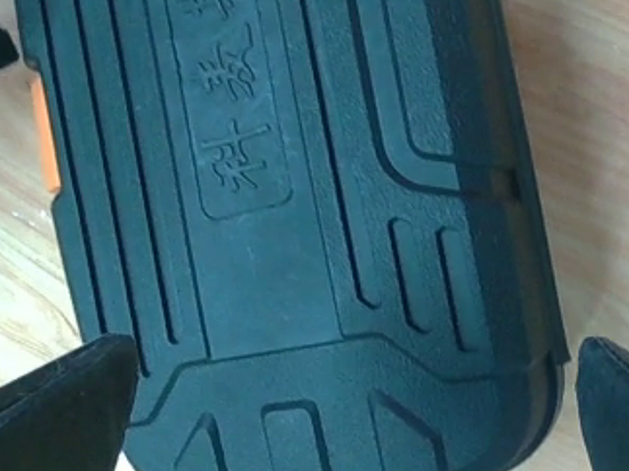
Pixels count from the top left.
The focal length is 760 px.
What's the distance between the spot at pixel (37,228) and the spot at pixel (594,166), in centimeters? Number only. 22.8
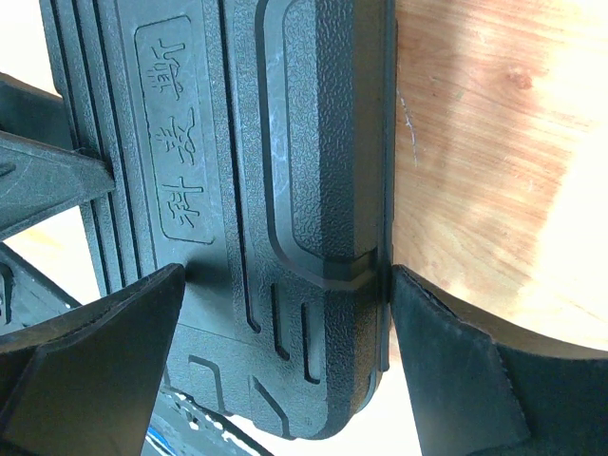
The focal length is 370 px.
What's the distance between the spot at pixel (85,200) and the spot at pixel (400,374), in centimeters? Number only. 17.4
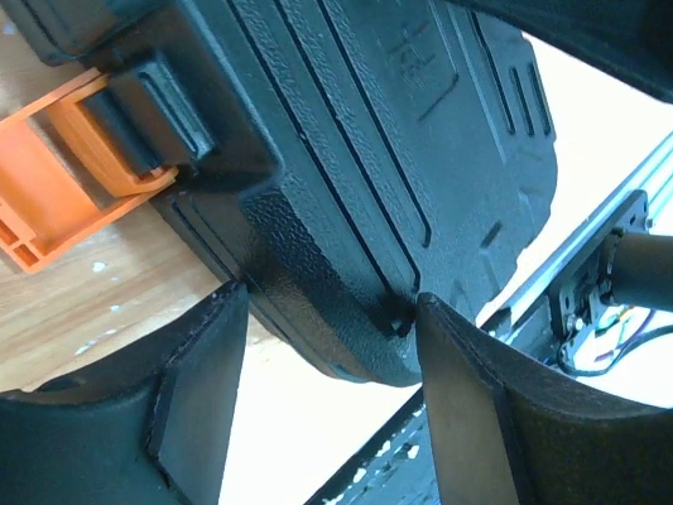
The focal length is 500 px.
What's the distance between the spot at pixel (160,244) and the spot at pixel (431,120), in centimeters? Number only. 9.6
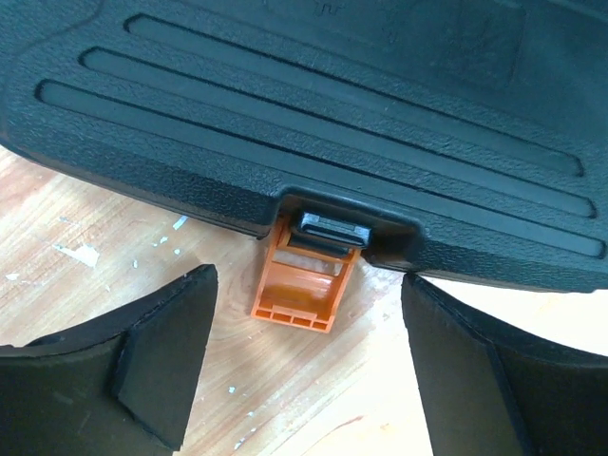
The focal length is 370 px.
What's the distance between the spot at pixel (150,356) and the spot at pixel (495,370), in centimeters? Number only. 7.7
